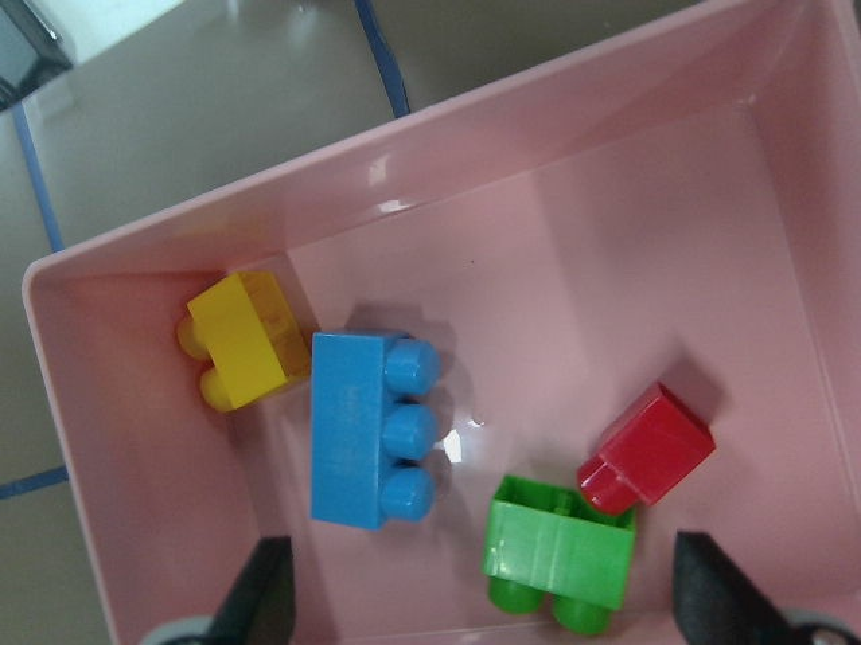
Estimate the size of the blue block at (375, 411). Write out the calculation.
Actual size ~ 9.7 cm
Endpoints: (374, 528), (376, 332)
Apparent size = sqrt((376 - 374)**2 + (528 - 332)**2) = 196 px
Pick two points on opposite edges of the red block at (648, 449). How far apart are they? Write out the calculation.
Actual size ~ 5.8 cm
Endpoints: (593, 505), (690, 409)
Apparent size = sqrt((690 - 593)**2 + (505 - 409)**2) = 136 px
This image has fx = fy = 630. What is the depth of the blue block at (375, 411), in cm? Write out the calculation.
Depth = focal length * actual size / apparent size = 630 * 9.7 / 196 = 31.2 cm
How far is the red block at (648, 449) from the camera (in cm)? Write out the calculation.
Depth = focal length * actual size / apparent size = 630 * 5.8 / 136 = 26.9 cm
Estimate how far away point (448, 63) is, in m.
0.312
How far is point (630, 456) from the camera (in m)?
0.264
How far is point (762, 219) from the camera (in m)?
0.271
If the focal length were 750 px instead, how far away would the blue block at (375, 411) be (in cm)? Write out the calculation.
Depth = focal length * actual size / apparent size = 750 * 9.7 / 196 = 37.1 cm
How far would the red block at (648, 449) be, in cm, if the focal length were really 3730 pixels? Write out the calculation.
Depth = focal length * actual size / apparent size = 3730 * 5.8 / 136 = 159.1 cm
